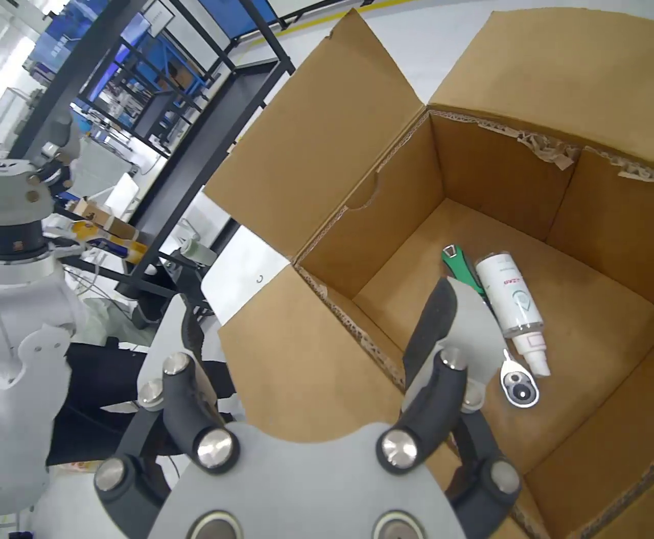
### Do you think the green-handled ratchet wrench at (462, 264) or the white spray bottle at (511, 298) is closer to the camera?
the white spray bottle

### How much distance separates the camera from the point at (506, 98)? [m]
0.213 m

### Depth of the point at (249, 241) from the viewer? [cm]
62.3 cm

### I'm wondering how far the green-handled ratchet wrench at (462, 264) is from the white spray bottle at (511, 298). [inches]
2.8 in

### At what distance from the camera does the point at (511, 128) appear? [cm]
21.3 cm

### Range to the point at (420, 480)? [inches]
2.3 in

